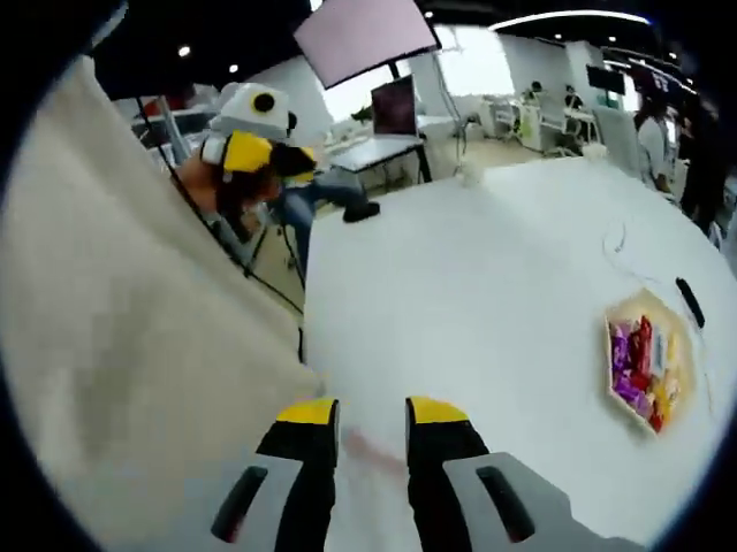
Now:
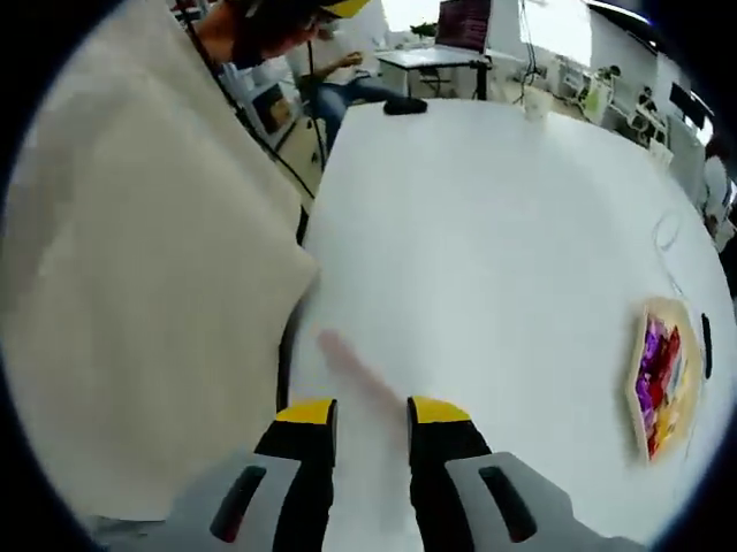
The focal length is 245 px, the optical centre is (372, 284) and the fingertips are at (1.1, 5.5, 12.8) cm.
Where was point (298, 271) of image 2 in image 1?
[303, 386]
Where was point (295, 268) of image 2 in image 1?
[300, 384]
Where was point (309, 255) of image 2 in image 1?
[310, 369]
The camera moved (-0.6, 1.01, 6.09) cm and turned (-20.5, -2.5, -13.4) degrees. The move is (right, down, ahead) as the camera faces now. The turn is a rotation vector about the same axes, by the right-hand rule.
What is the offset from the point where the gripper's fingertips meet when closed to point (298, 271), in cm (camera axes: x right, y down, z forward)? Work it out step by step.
Match in image 1: (303, 386)
Lens distortion: too large to triangulate
Estimated depth ~ 23.0 cm
Right of the camera ~ -7.2 cm
Down from the camera ~ -1.3 cm
From the fingertips = (right, down, depth) - fingertips = (-7.2, -1.3, 23.0) - (1.1, 5.5, 12.8) = (-8.3, -6.8, 10.2) cm
Between the fingers? no
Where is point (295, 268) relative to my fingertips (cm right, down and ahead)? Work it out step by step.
Match in image 1: (300, 384)
Lens distortion: too large to triangulate
Estimated depth ~ 22.4 cm
Right of the camera ~ -7.3 cm
Down from the camera ~ -1.6 cm
From the fingertips = (right, down, depth) - fingertips = (-7.3, -1.6, 22.4) - (1.1, 5.5, 12.8) = (-8.4, -7.1, 9.6) cm
Between the fingers? no
